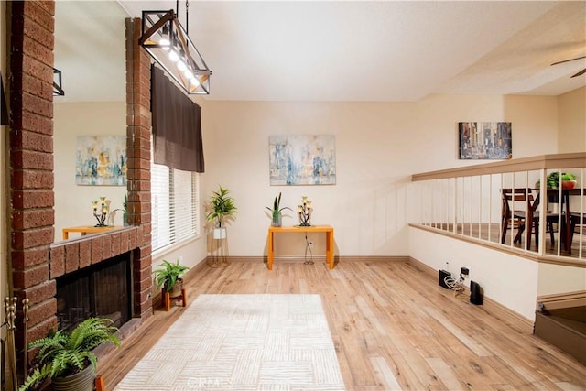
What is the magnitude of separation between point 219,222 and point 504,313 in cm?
410

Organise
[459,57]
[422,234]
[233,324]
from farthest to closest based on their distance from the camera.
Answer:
[422,234]
[459,57]
[233,324]

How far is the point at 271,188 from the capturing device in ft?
16.0

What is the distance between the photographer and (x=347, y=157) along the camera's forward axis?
488 cm

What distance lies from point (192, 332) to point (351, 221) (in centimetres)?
326

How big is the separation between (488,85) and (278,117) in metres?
3.58

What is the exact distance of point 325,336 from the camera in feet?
7.63

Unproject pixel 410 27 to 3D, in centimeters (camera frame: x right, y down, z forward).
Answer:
(115, -165, 261)

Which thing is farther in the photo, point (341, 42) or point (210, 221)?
point (210, 221)

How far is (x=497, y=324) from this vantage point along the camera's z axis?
2535 mm

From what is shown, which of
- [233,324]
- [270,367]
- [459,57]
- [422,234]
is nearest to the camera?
[270,367]

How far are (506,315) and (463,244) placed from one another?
873 millimetres

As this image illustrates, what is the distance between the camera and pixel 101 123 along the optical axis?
214 cm

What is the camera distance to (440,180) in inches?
189

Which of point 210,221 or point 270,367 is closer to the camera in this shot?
point 270,367

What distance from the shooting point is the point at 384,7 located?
7.70 ft

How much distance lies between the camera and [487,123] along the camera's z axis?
489 cm

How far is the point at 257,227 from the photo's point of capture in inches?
192

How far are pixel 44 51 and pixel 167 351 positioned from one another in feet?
7.28

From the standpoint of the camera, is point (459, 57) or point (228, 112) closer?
point (459, 57)

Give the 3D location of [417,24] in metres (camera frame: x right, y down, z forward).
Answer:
(1.20, -1.65, 2.57)

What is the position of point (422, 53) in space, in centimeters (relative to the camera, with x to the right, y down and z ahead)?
(151, -165, 311)

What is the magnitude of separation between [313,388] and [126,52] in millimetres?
3148
